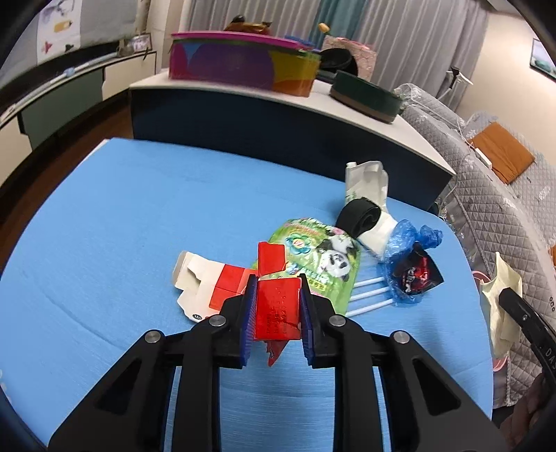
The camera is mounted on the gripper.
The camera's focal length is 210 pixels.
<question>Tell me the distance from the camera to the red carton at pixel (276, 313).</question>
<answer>Somewhere near 107 mm.</answer>
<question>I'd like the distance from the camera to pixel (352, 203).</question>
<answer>About 244 mm.</answer>
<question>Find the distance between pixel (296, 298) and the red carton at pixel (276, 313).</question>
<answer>Close to 13 mm.</answer>
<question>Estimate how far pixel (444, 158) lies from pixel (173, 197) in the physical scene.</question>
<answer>1205 mm</answer>
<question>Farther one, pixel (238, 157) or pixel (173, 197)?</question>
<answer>My answer is pixel (238, 157).</answer>
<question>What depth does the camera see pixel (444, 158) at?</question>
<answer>It's about 826 mm away.</answer>
